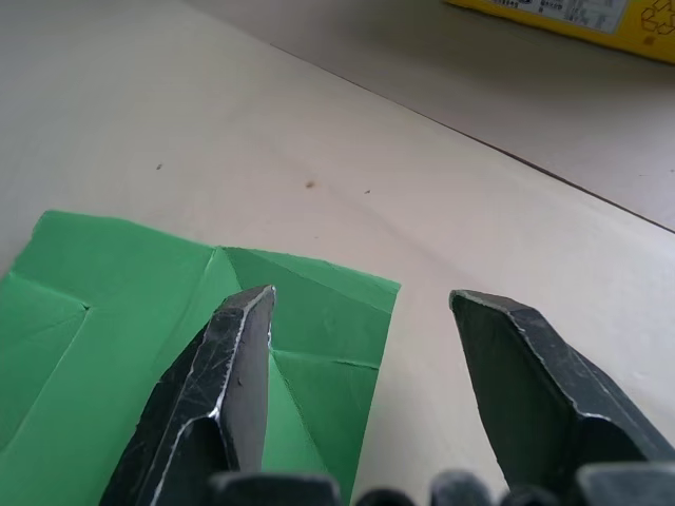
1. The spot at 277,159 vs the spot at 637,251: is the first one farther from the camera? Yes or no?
Yes.
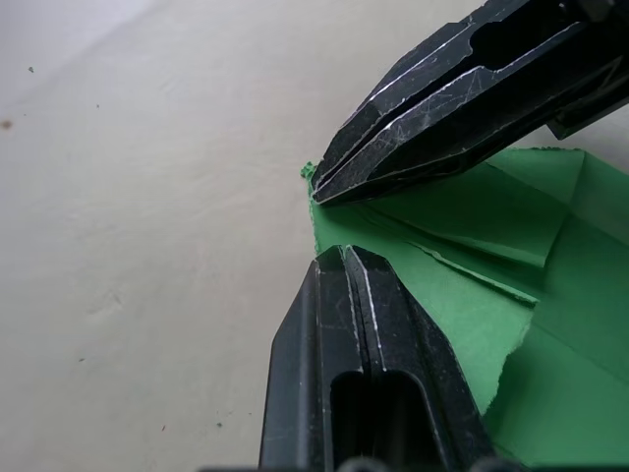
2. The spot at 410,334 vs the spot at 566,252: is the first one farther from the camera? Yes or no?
No.
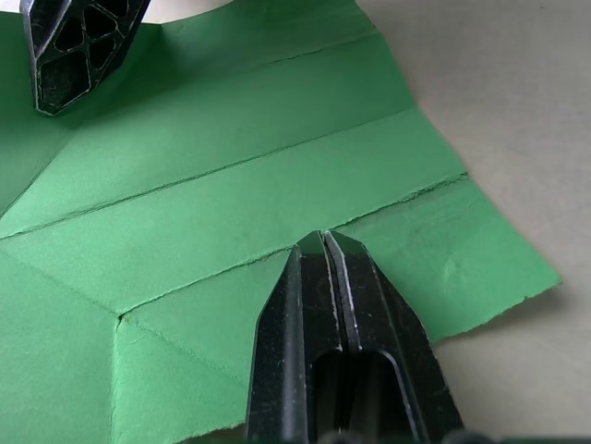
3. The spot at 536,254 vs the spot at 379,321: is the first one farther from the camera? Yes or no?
Yes.
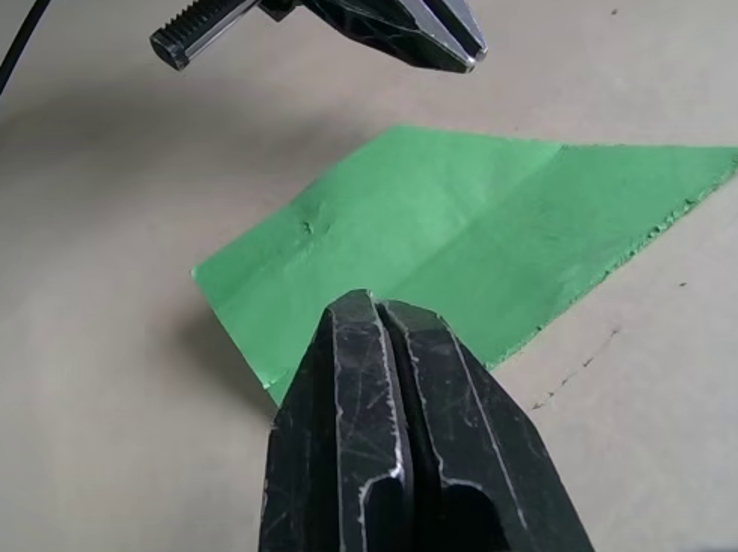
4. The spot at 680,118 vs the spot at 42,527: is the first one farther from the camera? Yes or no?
Yes.
